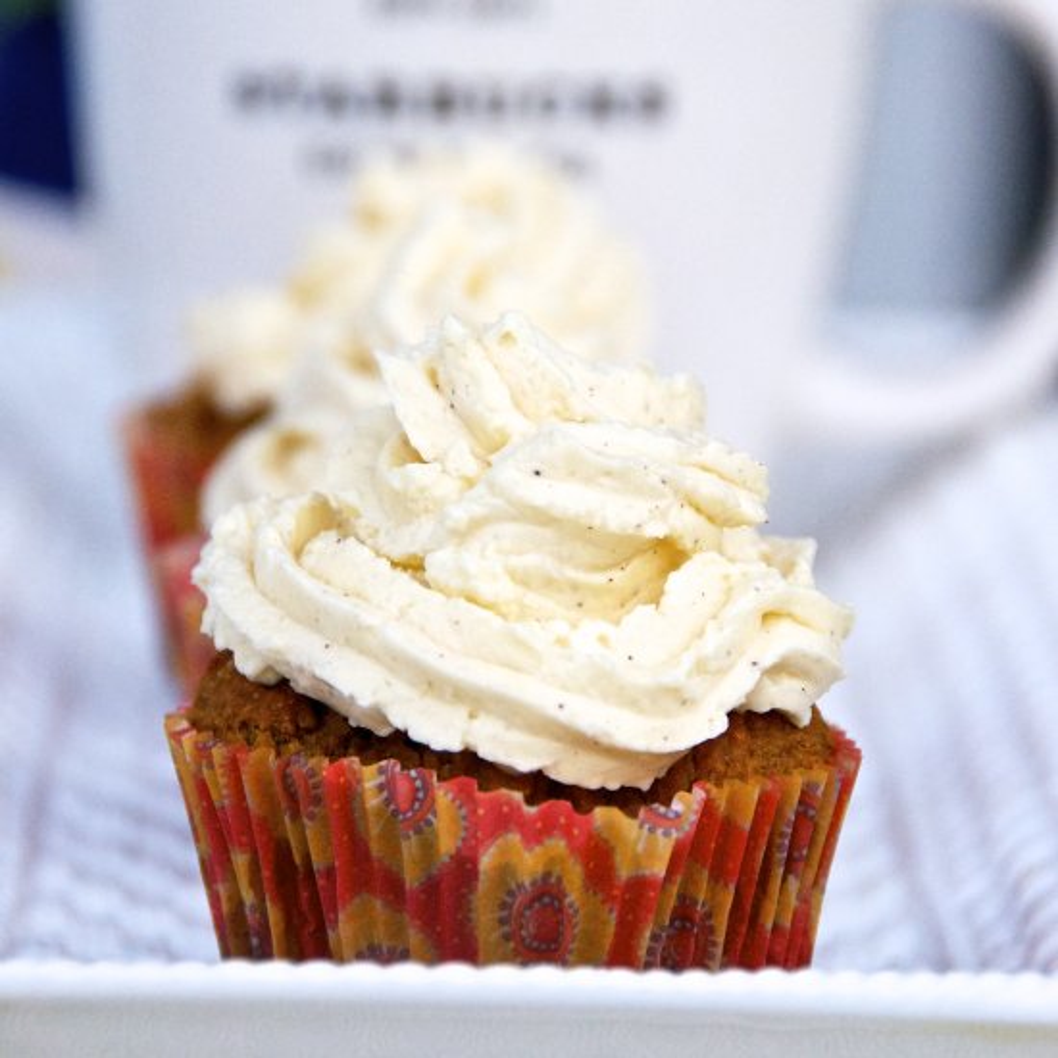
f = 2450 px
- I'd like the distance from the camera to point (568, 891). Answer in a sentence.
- The depth is 23.8 centimetres.
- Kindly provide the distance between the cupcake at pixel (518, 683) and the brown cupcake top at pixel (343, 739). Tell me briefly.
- roughly 1.9 centimetres
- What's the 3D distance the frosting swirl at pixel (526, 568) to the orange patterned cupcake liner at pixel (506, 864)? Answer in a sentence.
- The distance is about 2.9 centimetres.
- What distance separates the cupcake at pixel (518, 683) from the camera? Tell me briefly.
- Roughly 23.4 centimetres from the viewpoint.
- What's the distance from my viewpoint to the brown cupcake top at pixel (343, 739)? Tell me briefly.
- About 24.0 centimetres from the camera.
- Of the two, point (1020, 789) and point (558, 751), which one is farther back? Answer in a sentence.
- Point (1020, 789) is further away.
